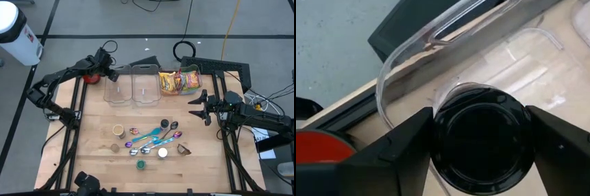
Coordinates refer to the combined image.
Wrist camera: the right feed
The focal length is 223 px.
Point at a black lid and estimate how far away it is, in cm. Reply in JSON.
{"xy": [482, 138], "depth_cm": 8.8}
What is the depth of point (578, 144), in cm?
6.7
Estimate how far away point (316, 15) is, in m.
1.179
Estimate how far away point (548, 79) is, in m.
0.216
